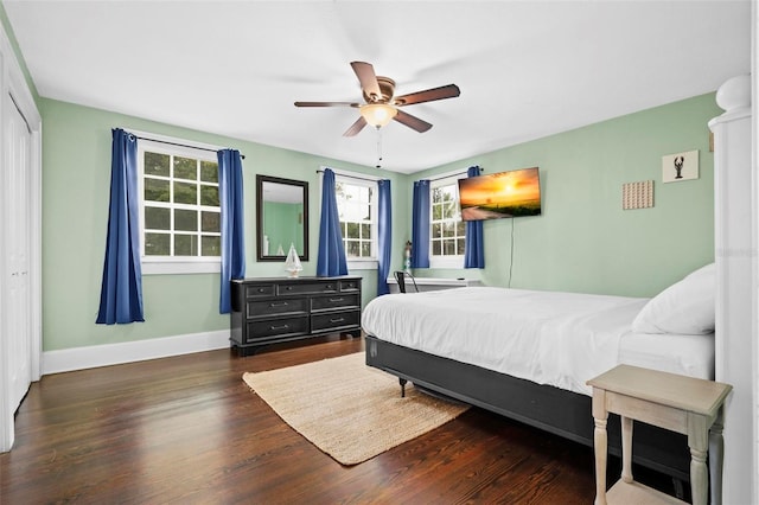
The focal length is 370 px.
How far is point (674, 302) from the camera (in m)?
1.54
